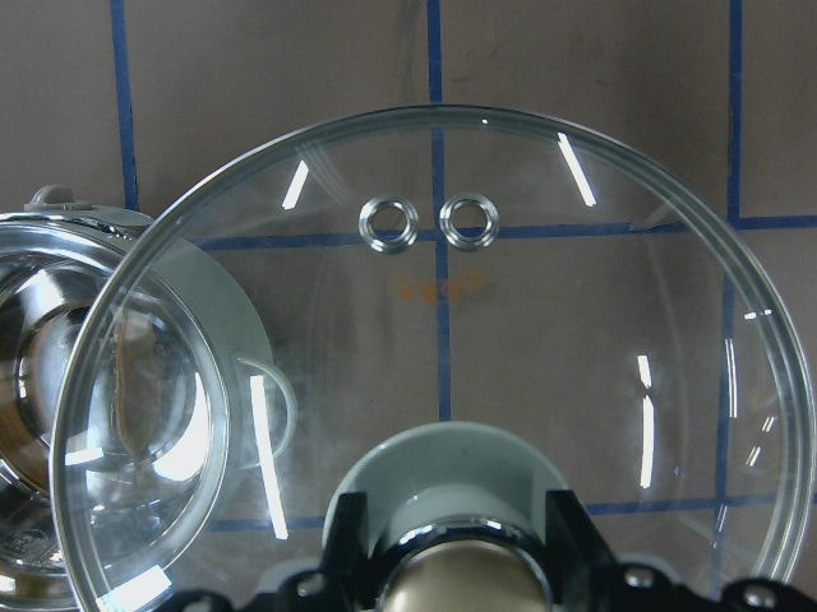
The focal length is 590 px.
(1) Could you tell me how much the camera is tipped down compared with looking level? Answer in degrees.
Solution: 83
